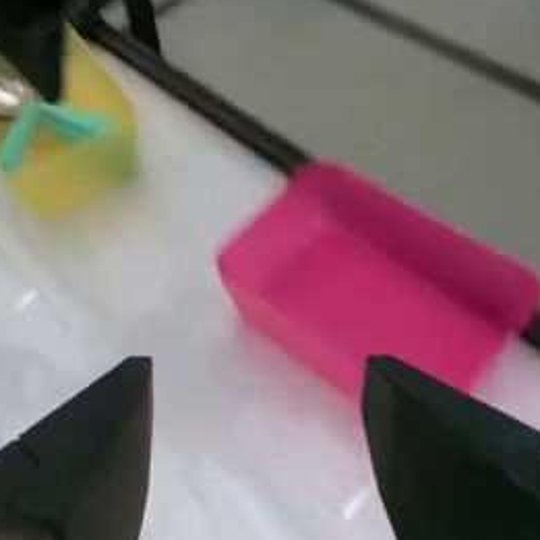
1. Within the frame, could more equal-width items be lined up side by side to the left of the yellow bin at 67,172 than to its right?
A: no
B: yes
A: no
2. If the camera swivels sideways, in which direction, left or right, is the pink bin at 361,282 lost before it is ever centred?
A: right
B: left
B: left
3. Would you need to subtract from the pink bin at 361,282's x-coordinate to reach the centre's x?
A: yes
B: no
A: yes
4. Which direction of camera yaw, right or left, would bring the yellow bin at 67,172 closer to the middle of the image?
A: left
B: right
A: left
